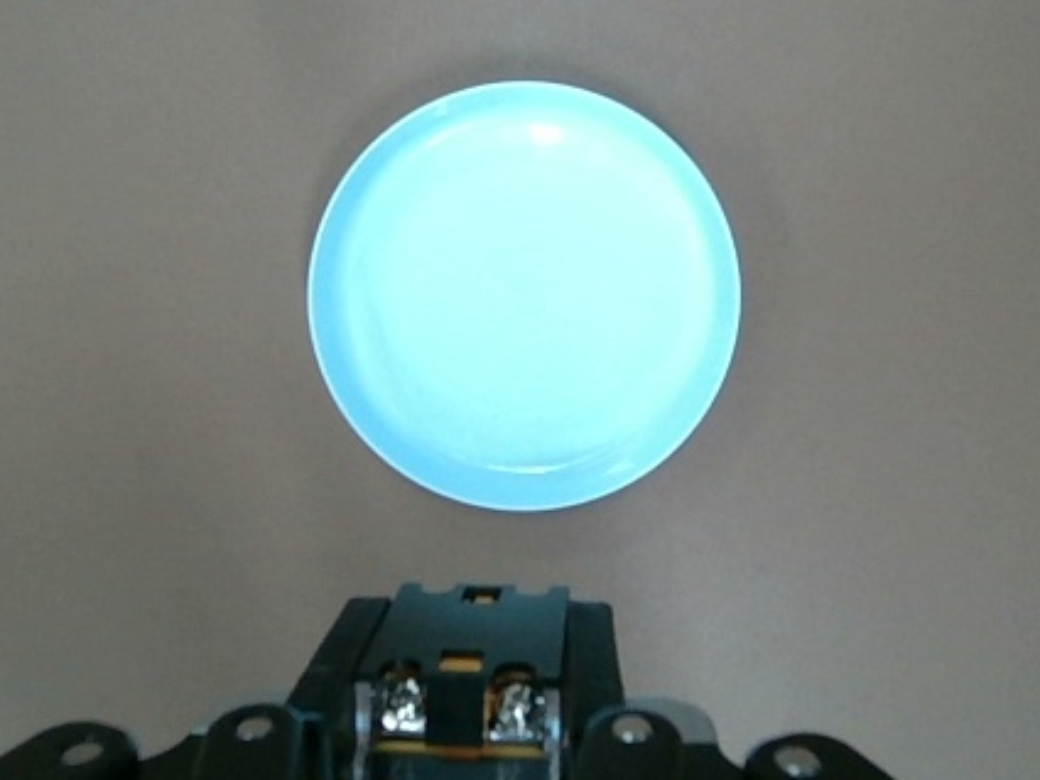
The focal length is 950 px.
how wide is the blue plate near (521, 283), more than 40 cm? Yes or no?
no
